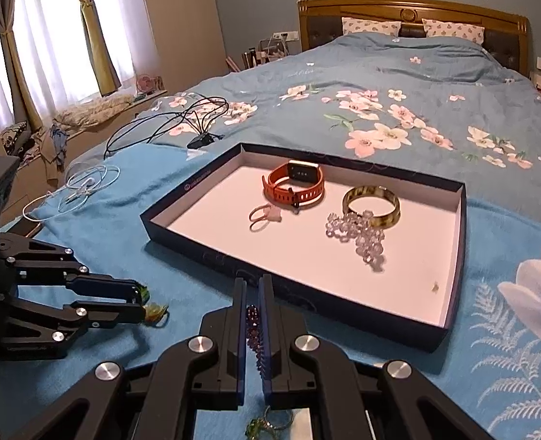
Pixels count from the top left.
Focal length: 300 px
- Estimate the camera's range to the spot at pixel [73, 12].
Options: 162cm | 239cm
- 162cm
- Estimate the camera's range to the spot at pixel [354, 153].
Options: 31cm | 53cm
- 53cm
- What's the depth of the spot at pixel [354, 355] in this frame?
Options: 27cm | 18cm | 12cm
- 18cm
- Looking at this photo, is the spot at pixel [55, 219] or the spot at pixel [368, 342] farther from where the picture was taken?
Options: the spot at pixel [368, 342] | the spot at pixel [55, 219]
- the spot at pixel [55, 219]
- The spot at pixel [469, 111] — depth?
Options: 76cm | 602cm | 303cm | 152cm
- 76cm
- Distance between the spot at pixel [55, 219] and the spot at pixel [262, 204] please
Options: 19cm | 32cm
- 32cm
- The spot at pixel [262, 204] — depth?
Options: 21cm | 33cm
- 33cm
